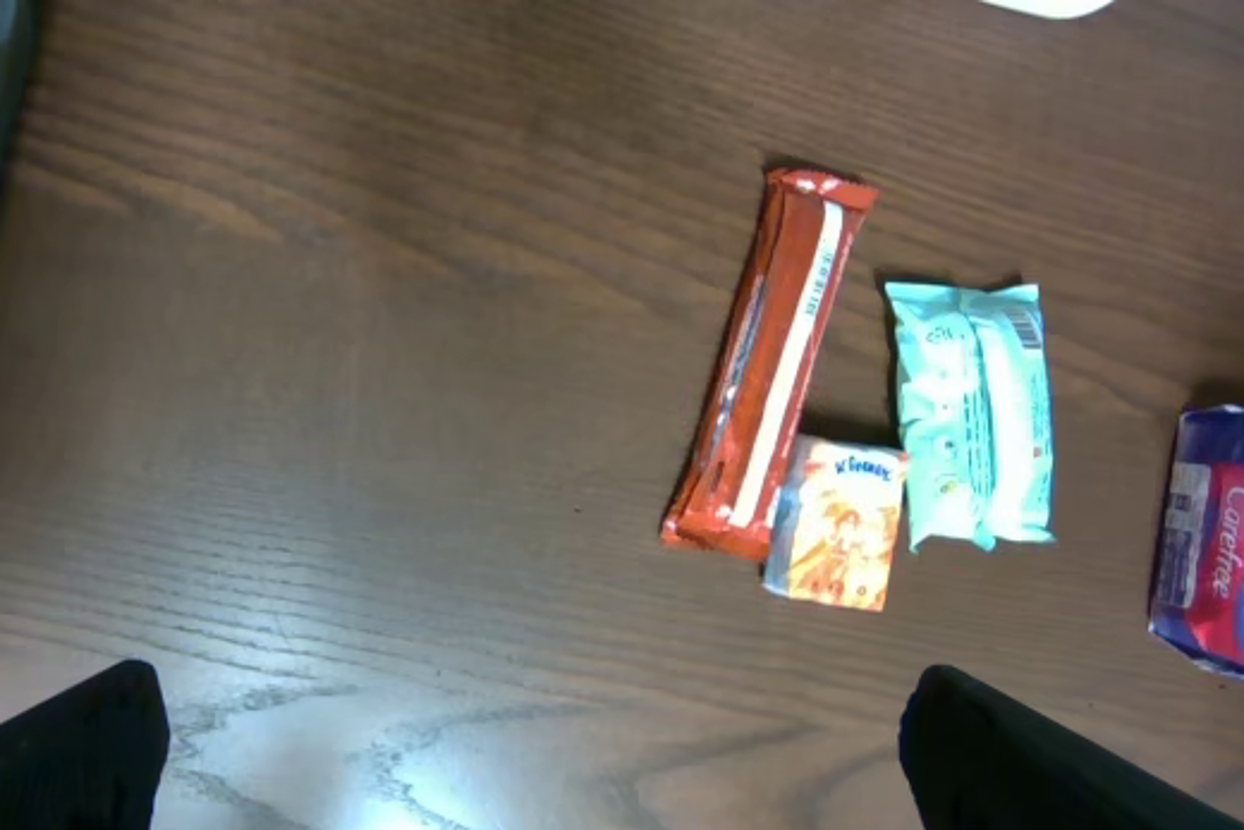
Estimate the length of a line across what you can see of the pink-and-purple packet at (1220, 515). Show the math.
True size ≈ 13.0 cm
Endpoints: (1220, 407), (1220, 670)
Apparent size = 670 - 407 = 263 px
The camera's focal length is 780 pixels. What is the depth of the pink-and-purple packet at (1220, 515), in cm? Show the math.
Depth = focal length * true size / apparent size = 780 * 13.0 / 263 = 38.6 cm
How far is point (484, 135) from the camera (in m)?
0.335
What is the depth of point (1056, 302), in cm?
39.4
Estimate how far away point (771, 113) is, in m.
0.360
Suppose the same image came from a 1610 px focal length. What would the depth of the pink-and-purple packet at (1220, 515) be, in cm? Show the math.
Depth = focal length * true size / apparent size = 1610 * 13.0 / 263 = 79.6 cm
